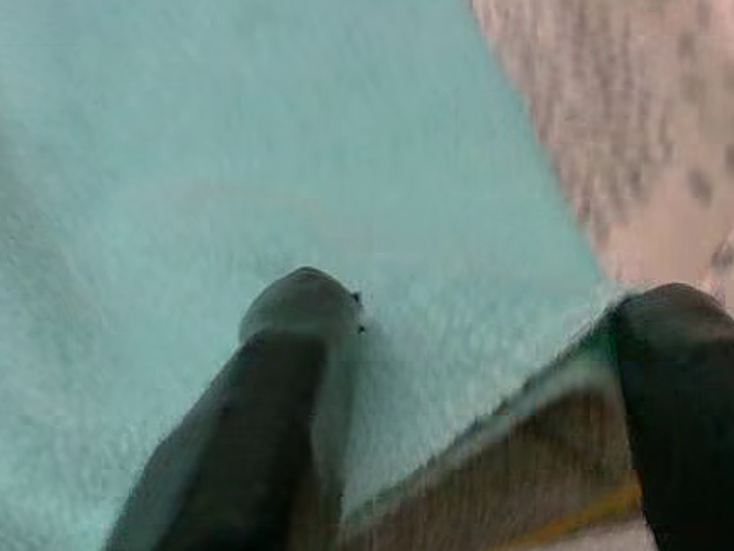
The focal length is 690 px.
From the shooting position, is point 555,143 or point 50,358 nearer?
point 50,358

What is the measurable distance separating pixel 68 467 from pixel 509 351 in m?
0.064

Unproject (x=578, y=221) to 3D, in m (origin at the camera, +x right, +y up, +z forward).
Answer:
(0.046, 0.012, 0.148)

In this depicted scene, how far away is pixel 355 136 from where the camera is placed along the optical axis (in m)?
0.139

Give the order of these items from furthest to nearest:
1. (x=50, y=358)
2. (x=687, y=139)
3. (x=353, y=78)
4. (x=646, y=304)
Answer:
(x=687, y=139) > (x=353, y=78) > (x=50, y=358) > (x=646, y=304)

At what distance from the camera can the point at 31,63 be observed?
147 millimetres

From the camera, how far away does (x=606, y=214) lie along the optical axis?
0.154m

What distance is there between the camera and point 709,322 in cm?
7.7

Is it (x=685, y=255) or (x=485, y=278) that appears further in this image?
(x=685, y=255)

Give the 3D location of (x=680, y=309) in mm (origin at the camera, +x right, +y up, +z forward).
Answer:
(38, -4, 82)

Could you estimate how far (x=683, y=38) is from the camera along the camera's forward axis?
20.1 centimetres

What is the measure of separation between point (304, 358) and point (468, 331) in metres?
0.033

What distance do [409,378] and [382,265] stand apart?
2.8 centimetres

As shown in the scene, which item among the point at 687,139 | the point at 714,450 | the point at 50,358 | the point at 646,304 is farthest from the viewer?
the point at 687,139

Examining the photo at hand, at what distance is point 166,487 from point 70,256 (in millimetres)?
69

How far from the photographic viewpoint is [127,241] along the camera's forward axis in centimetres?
12.4

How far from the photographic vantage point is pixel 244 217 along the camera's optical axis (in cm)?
12.8

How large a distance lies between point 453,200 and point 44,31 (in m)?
0.089

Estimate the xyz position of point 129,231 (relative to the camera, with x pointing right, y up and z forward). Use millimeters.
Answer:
(-41, 8, 125)

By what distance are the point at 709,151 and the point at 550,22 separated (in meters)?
0.057

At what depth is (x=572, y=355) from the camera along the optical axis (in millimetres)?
84

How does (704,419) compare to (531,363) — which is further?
(531,363)

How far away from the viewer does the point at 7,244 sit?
0.397 feet
